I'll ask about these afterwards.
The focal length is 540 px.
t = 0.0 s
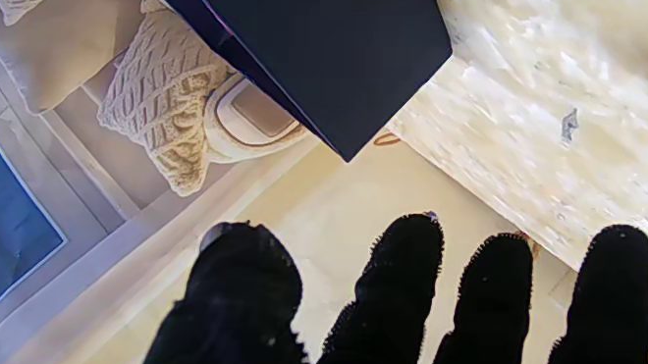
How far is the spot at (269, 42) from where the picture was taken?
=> around 192 millimeters
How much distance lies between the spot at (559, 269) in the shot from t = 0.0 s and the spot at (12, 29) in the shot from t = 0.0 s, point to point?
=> around 859 millimeters
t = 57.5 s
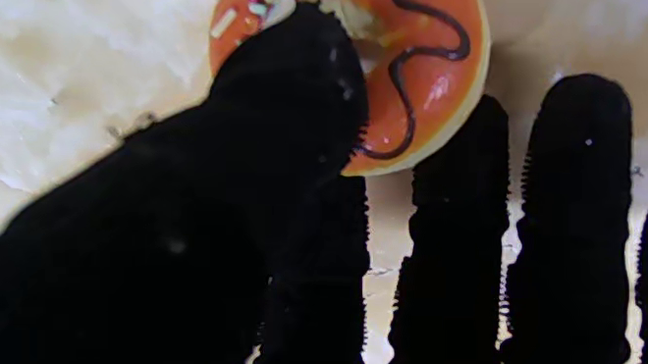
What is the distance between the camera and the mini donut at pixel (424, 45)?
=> around 95 millimeters
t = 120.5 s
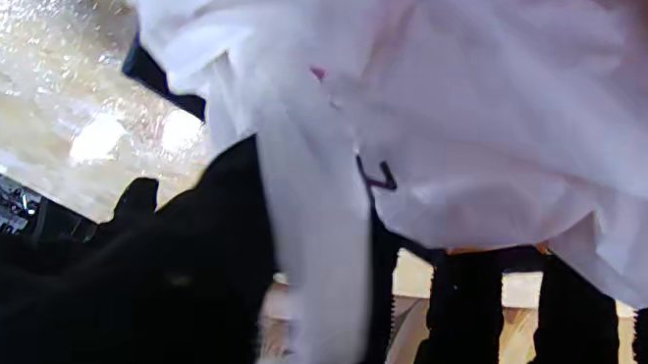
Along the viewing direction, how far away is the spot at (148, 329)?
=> around 63 millimeters
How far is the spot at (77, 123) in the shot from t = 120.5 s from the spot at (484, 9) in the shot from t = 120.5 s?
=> around 441 millimeters
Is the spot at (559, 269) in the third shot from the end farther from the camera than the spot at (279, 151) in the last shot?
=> yes
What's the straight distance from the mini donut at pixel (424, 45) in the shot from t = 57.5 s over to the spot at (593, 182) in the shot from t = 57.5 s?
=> around 42 millimeters
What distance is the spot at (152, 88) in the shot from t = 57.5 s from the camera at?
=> around 148 millimeters
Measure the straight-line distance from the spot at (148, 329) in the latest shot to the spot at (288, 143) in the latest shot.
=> around 34 millimeters
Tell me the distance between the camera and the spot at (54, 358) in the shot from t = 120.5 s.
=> around 59 millimeters
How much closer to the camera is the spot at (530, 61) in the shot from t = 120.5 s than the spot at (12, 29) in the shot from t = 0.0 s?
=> 820 millimeters
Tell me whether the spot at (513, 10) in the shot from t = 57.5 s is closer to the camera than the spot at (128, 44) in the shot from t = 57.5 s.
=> yes
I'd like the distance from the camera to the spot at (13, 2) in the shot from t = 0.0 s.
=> around 951 millimeters
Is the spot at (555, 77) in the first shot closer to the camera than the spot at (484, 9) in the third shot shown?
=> no
